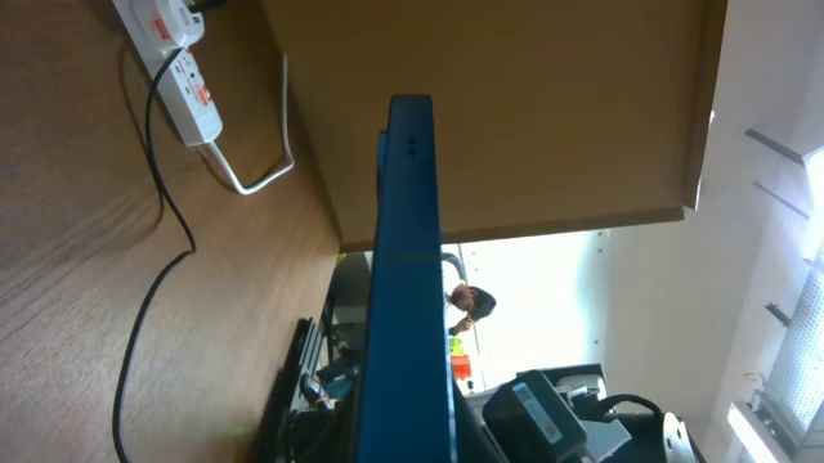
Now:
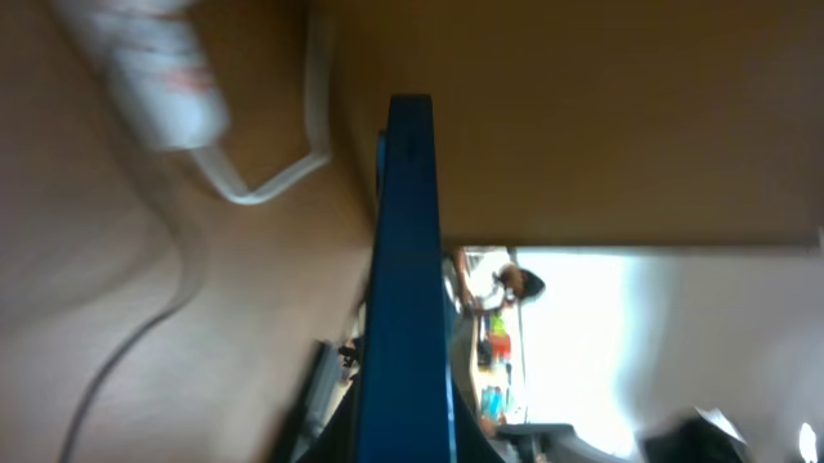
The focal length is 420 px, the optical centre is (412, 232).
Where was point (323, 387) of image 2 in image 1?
[312, 351]
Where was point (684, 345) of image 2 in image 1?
[626, 346]
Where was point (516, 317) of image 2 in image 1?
[473, 337]
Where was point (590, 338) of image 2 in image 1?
[543, 350]
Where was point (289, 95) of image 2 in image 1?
[269, 115]
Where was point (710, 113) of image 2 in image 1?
[593, 118]
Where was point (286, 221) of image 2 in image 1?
[273, 214]
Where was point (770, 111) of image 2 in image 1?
[634, 114]
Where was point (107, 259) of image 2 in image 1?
[163, 216]
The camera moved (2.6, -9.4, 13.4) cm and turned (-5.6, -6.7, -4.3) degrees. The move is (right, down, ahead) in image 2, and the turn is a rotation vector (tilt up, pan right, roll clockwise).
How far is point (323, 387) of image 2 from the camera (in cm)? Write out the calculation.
In image 1: (312, 351)
Lens distortion: small
Corrected for the turn = (312, 351) rotated by (5.6, 6.7, 4.3) degrees = (358, 300)
Disparity in y = 300 - 387 = -87 px
Pixels from centre = 300 - 232 = 68 px
Depth = (focal length * move down - pixels from centre * move ahead) / disparity = (420 * (-9.4) - 68 * 13.4) / (-87) = (-3948 - 911.2) / (-87) = -4859.2 / (-87) = 55.9 cm
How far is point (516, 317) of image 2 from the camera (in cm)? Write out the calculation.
In image 1: (473, 337)
Lens distortion: small
Corrected for the turn = (473, 337) rotated by (5.6, 6.7, 4.3) degrees = (516, 302)
Disparity in y = 302 - 317 = -15 px
Pixels from centre = 302 - 232 = 70 px
Depth = (focal length * move down - pixels from centre * move ahead) / disparity = (420 * (-9.4) - 70 * 13.4) / (-15) = (-3948 - 938) / (-15) = -4886 / (-15) = 325.7 cm
